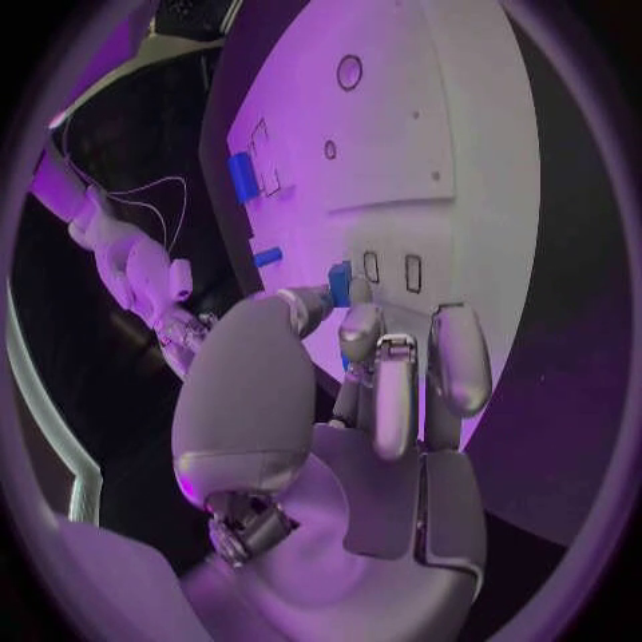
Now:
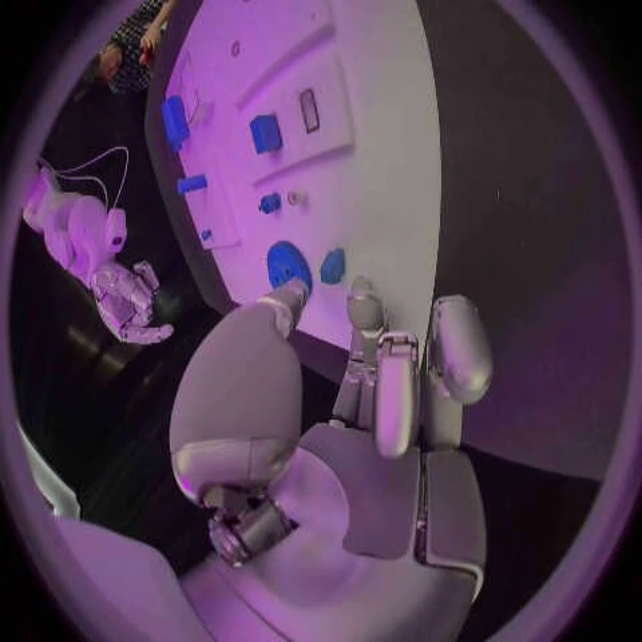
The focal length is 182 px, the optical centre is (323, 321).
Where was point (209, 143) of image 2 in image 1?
[285, 220]
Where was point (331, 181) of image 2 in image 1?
[418, 326]
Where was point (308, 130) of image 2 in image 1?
[408, 286]
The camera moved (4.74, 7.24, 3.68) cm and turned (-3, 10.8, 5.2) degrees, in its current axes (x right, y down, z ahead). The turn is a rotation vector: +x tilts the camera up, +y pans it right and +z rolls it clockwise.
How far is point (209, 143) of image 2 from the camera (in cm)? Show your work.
Same point in image 1: (285, 220)
Lens distortion: too large to triangulate
Depth by eye ≈ 16.0 cm
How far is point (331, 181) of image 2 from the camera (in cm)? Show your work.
Same point in image 1: (418, 326)
Lens distortion: too large to triangulate
Depth by eye ≈ 11.9 cm
